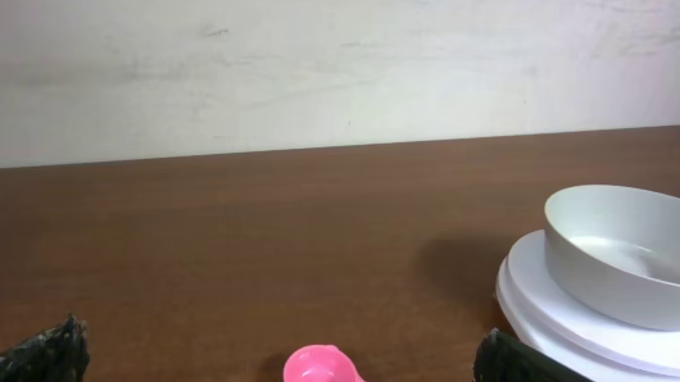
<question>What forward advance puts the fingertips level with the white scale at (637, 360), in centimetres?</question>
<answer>Around 11.0 centimetres</answer>
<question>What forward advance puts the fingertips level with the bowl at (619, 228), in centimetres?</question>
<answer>Around 21.4 centimetres</answer>
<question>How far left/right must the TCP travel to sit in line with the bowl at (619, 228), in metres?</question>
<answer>0.262 metres to the right</answer>
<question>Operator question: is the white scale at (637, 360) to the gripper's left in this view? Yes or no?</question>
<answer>No</answer>
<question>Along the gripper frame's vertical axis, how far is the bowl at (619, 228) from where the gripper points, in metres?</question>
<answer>0.089 metres down</answer>
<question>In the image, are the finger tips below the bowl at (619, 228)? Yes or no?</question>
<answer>Yes</answer>
